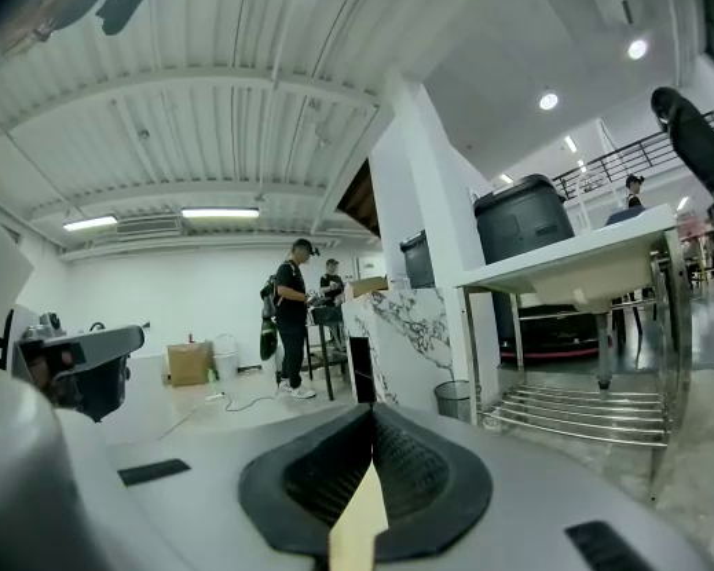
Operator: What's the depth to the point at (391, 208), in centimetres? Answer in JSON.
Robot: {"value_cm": 214.5}
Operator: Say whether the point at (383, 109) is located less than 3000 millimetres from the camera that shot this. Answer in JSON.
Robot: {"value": true}
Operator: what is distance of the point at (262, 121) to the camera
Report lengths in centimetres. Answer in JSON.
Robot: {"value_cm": 193.2}
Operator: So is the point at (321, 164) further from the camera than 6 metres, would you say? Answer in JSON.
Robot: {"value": false}
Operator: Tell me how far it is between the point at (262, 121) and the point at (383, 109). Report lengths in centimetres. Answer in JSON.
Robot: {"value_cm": 132.4}
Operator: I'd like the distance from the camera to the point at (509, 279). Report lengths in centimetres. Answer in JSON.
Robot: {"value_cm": 60.1}
